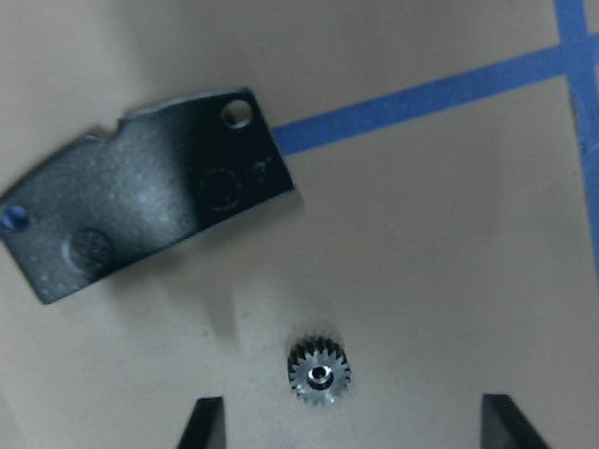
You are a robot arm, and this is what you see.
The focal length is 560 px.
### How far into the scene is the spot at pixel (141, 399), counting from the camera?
19.9 centimeters

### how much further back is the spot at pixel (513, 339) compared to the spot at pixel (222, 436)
6.3 centimeters

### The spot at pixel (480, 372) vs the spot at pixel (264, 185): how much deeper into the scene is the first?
3.4 centimeters

